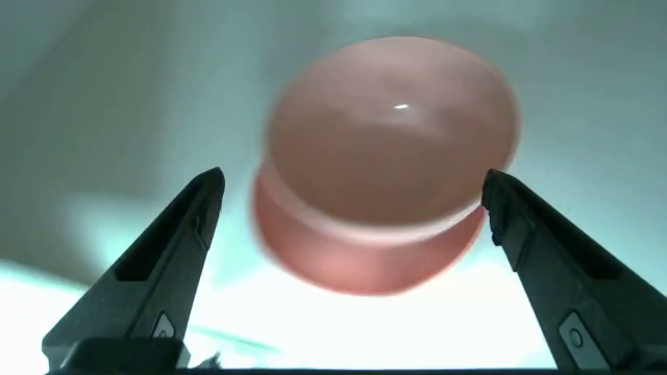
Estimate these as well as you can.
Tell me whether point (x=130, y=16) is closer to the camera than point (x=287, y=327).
no
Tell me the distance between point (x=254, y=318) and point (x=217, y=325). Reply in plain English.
That's roughly 2.7 cm.
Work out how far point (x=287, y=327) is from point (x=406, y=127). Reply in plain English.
Approximately 15.1 cm.
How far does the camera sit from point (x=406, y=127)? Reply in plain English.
The depth is 23.3 cm.
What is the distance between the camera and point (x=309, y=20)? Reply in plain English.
About 33.5 cm.
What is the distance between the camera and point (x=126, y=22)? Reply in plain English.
Close to 41.7 cm.
